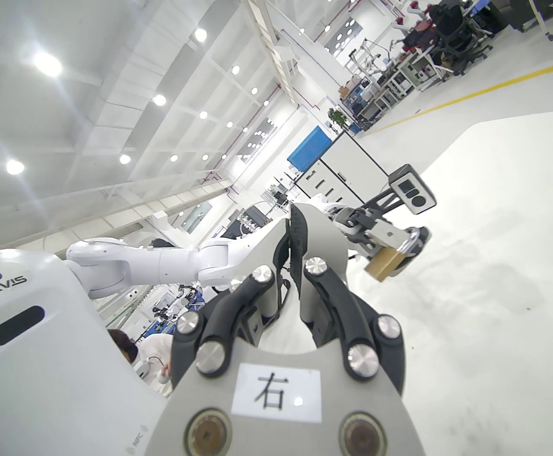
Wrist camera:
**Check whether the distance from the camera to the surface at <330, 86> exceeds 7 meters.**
nope

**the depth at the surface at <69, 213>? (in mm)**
3504 millimeters

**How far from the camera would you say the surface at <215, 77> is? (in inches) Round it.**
171 inches

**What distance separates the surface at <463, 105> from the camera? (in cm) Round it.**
250 centimeters

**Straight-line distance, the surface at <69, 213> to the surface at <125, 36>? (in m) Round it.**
3.12 meters

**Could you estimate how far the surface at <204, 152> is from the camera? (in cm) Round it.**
593 centimeters

